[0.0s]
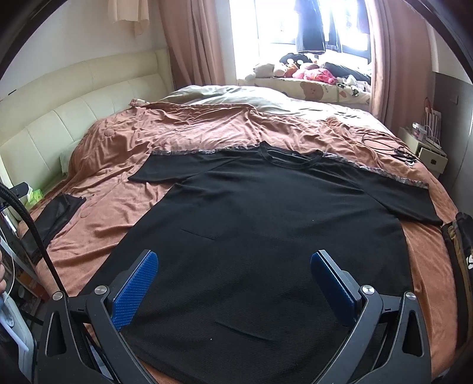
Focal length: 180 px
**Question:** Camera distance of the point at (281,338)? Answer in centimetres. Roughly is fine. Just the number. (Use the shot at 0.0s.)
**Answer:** 19

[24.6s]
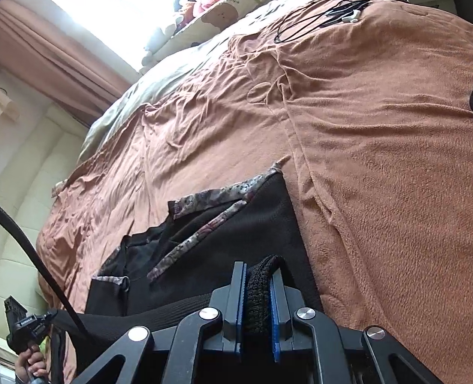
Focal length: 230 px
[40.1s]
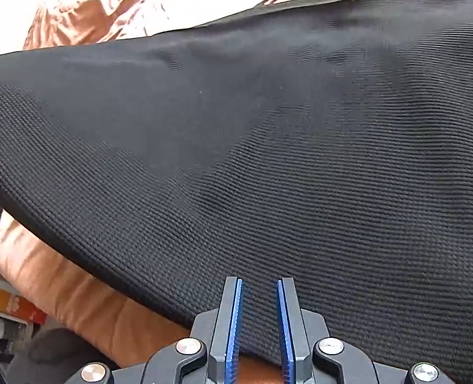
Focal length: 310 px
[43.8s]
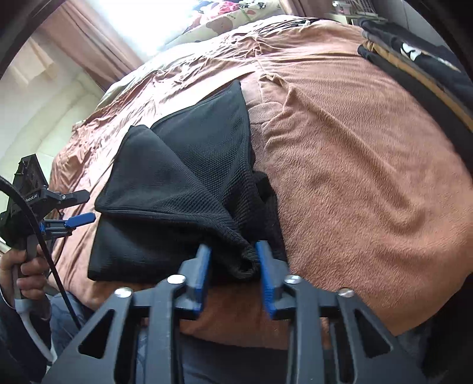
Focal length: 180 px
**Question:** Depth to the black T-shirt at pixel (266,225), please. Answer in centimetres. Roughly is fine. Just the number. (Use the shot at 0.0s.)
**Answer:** 37

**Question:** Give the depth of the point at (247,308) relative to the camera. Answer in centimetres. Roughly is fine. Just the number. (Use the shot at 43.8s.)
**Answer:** 13

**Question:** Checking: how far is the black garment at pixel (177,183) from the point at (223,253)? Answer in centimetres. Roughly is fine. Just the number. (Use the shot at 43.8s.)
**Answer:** 8

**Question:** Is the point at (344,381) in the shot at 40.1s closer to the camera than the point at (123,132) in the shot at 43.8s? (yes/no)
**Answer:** Yes.

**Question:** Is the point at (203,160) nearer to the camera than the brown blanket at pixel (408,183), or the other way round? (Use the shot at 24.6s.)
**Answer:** brown blanket at pixel (408,183)

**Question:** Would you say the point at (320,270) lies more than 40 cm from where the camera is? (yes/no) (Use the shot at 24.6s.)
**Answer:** No.

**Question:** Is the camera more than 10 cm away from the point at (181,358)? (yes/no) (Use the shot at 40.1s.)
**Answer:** No.

